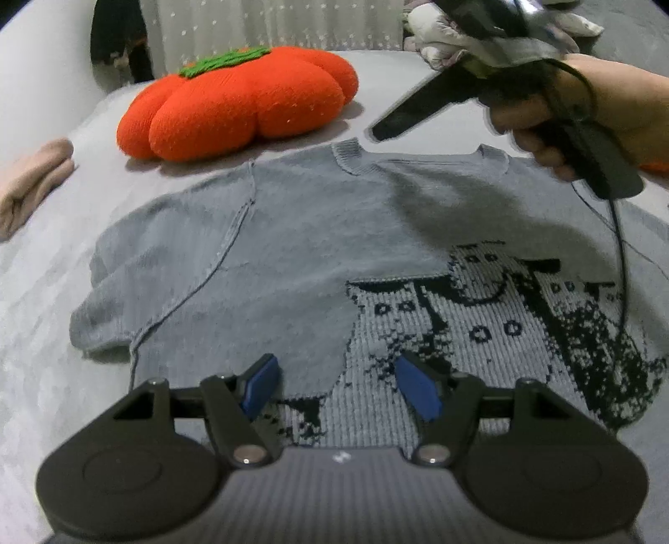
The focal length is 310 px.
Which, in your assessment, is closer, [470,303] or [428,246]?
[470,303]

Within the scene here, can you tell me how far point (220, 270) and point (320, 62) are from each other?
350 millimetres

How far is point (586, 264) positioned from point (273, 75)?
393 millimetres

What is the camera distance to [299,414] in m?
0.144

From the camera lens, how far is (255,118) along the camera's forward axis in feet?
1.035

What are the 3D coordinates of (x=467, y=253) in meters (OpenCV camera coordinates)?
(0.090, -0.025, 0.212)

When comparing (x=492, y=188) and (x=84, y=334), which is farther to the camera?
(x=492, y=188)

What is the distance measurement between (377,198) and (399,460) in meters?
0.234

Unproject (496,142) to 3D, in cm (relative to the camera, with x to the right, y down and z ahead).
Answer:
(21.8, -20.6, 36.7)

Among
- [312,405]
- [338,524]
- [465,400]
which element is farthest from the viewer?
[312,405]

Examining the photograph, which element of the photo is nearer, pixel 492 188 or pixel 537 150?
pixel 537 150

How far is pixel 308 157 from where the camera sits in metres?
0.304

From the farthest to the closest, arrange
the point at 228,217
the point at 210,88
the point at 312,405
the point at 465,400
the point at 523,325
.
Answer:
the point at 210,88
the point at 228,217
the point at 523,325
the point at 312,405
the point at 465,400

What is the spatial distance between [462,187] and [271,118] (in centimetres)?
22.7

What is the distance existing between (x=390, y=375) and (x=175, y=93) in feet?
1.338

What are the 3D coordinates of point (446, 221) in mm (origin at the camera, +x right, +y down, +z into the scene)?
(84, -53, 238)

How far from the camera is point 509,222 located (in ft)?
0.774

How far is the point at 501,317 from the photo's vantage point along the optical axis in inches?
6.86

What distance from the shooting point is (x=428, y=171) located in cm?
29.3

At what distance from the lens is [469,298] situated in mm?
185

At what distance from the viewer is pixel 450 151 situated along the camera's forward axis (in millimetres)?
337

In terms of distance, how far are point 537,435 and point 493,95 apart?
7.19 inches

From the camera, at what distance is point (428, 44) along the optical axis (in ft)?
2.554
